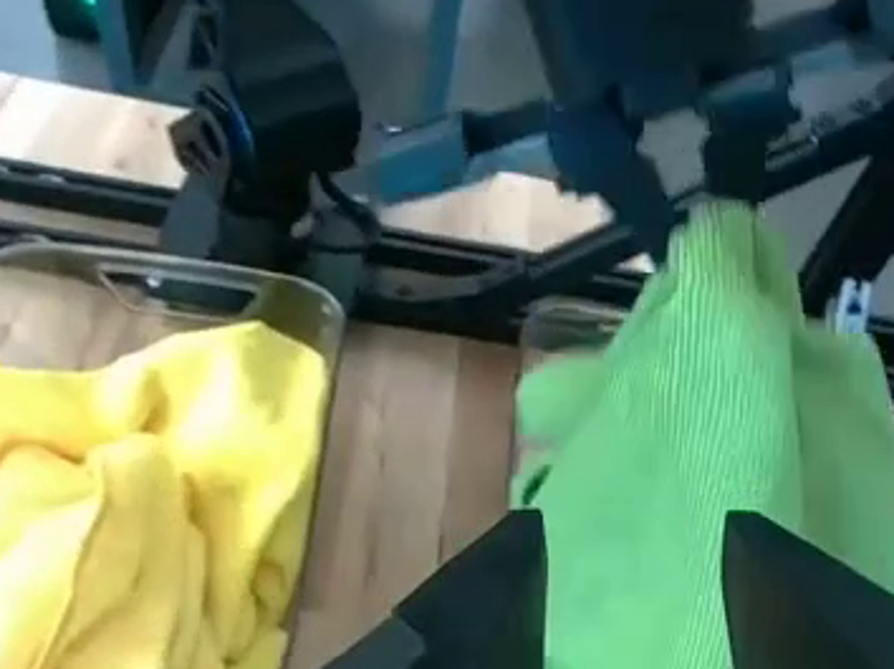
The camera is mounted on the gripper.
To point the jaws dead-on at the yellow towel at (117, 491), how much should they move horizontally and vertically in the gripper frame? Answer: left by 186 mm, down by 81 mm
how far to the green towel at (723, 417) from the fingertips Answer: approximately 114 mm
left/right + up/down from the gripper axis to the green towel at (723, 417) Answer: right by 31 mm, down by 21 mm
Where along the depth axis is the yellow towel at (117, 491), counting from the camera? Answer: approximately 315 mm
